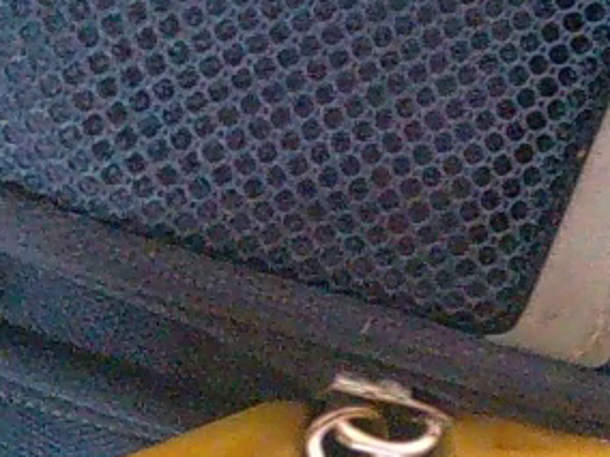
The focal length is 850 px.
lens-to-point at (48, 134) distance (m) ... 0.081
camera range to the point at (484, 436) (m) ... 0.081
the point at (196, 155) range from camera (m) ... 0.081
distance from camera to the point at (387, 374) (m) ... 0.085
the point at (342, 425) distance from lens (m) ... 0.084
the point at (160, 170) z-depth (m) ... 0.082
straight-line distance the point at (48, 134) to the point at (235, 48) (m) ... 0.019
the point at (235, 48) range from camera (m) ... 0.079
